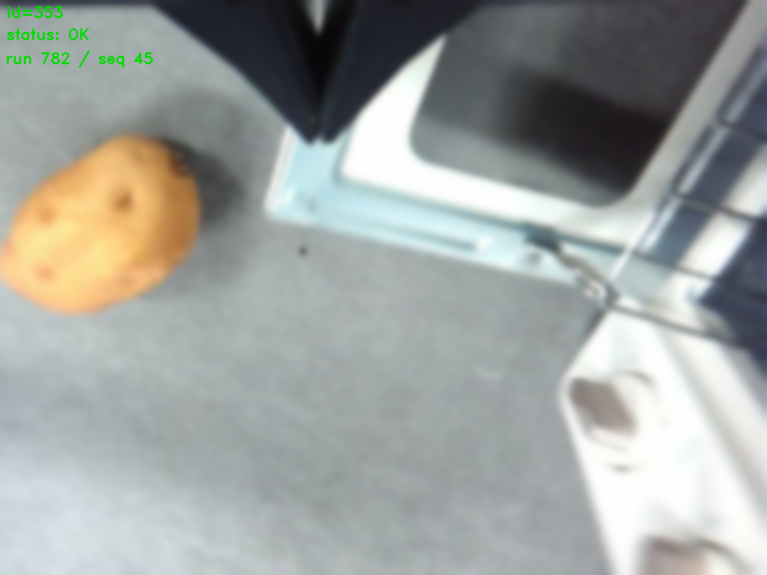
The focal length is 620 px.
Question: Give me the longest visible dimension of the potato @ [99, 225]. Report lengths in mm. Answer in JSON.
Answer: {"estimate_mm": 92}

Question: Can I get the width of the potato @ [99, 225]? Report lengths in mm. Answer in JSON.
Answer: {"estimate_mm": 60}

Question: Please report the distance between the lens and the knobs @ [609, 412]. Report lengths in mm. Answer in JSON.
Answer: {"estimate_mm": 237}

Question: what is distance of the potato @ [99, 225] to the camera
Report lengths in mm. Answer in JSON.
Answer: {"estimate_mm": 244}

